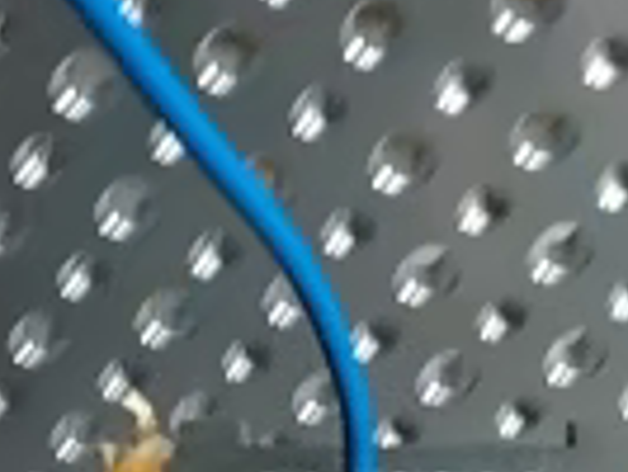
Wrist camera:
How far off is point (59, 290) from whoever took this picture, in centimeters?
21.5 cm
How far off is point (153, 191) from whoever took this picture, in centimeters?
20.5 cm
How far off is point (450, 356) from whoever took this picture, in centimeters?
22.1 cm
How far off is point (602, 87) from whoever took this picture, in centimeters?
19.4 cm
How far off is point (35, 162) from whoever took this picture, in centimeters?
20.6 cm
